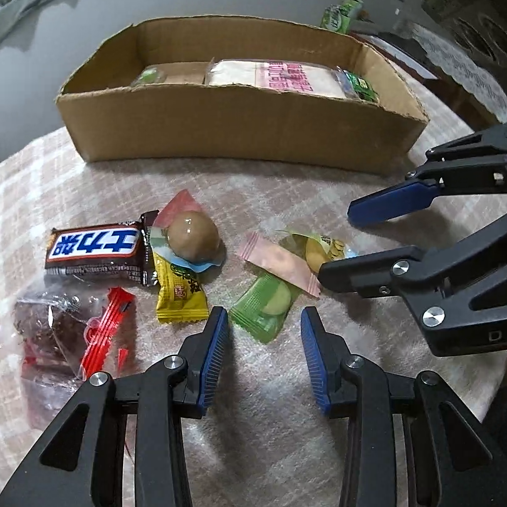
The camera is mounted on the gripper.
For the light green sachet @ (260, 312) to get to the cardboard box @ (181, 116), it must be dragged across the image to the left.
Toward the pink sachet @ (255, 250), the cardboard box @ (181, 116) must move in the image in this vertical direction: down.
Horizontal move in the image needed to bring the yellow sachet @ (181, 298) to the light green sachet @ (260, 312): right.
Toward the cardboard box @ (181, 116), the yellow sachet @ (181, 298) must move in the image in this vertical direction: up.
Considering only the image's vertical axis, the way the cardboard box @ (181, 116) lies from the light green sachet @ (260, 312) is up.
